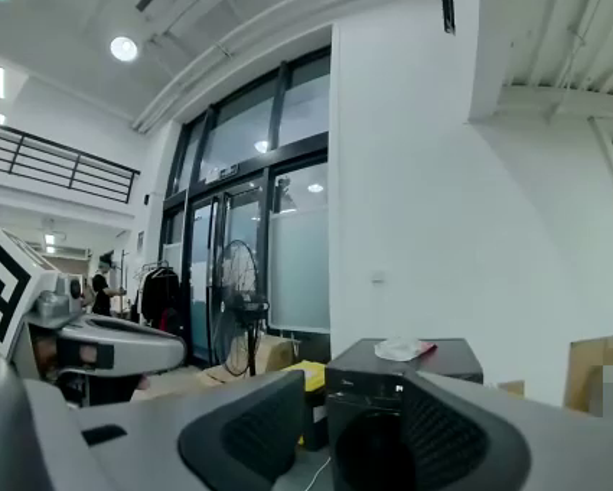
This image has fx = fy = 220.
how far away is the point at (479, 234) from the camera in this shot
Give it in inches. Approximately 44.5 inches
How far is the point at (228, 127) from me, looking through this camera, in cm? Approximately 354.6 centimeters
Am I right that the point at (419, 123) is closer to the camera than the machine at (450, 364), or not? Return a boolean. False
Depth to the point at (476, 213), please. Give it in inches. Approximately 45.7 inches
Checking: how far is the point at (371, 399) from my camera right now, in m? Approximately 0.642 meters
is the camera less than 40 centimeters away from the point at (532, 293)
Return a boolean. False
